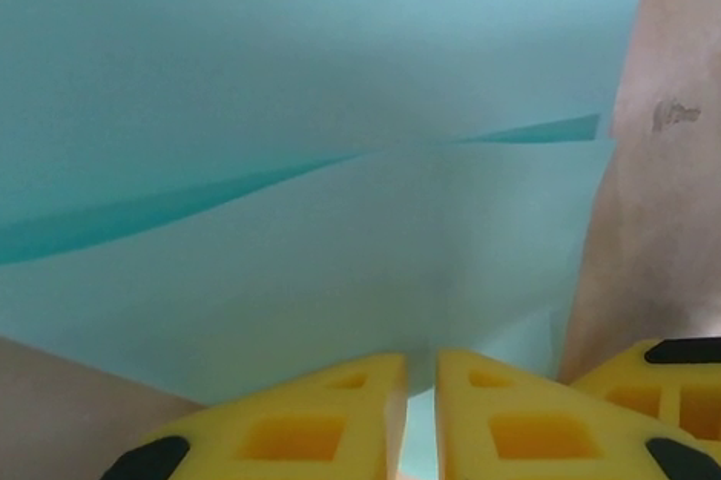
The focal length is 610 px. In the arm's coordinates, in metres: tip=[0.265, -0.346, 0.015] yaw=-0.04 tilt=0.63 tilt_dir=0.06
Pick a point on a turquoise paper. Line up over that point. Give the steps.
Turquoise paper: pixel (278, 43)
Where the gripper would land: (410, 370)
Gap right in the image ≈ -0.017 m
Gap up in the image ≈ 0.053 m
Image right, in the arm's axes = (cos(yaw), sin(yaw)) = (cos(-0.04), sin(-0.04)) = (0.999, -0.040)
Image up, in the arm's axes = (-sin(yaw), cos(yaw)) = (0.040, 0.999)
Move = gap right × image right + gap up × image up = -0.017 × (0.999, -0.040) + 0.053 × (0.040, 0.999) = (-0.015, 0.054) m
Target = tip + move = (0.265, -0.346) + (-0.015, 0.054) = (0.250, -0.292) m
Distance to move = √((-0.015)² + 0.054²) = 0.056 m
Already lined up (within 0.02 m)? 0.056 ≥ 0.02, so no
